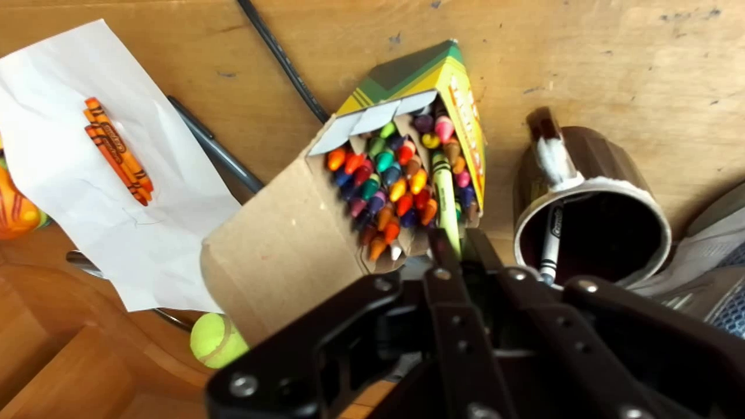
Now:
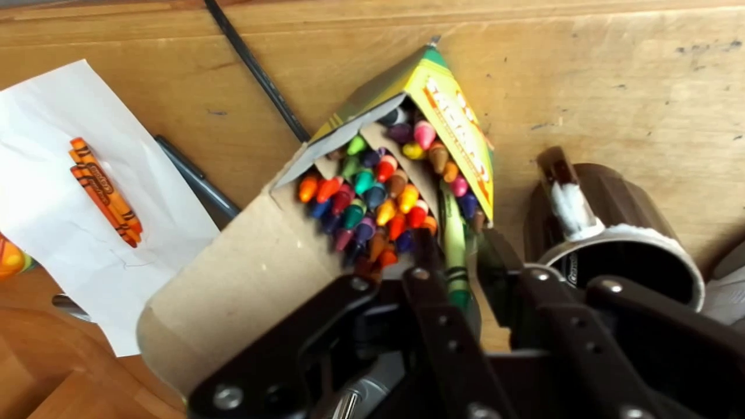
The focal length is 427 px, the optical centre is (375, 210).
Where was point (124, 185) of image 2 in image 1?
[136, 145]
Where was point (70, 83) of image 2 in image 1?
[86, 43]
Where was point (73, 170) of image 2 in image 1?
[87, 129]
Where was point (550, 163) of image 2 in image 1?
[538, 122]
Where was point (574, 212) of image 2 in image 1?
[557, 165]
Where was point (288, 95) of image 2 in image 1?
[295, 58]
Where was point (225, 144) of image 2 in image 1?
[234, 105]
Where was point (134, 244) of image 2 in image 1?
[145, 203]
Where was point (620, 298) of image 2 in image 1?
on the gripper
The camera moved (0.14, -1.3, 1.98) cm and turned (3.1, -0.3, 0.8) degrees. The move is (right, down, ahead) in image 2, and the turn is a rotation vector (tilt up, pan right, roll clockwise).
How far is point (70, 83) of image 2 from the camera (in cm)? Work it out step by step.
In image 1: (86, 43)
Lens distortion: small
With the camera's turn undone = (86, 43) rotated by (-3.1, 0.3, -0.8) degrees = (93, 74)
Shift in x = 93 − 70 = 23 px
Pixels from centre = 93 − 375 = -282 px
Depth = (focal length × move right − pixels from centre × move ahead) ÷ shift = (427 × 0.14 − (-282) × 1.98) ÷ 23 = (59.78 − (-558.36)) ÷ 23 = 618.14 ÷ 23 = 26.9 cm
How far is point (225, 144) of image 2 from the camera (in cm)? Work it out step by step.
In image 1: (234, 105)
Lens distortion: small
With the camera's turn undone = (234, 105) rotated by (-3.1, 0.3, -0.8) degrees = (237, 131)
Shift in y = 131 − 144 = -13 px
Pixels from centre = 131 − 210 = -79 px
Depth = (focal length × move down − pixels from centre × move ahead) ÷ shift = (427 × (-1.3) − (-79) × 1.98) ÷ (-13) = (-555.1 − (-156.42)) ÷ (-13) = -398.68 ÷ (-13) = 30.7 cm
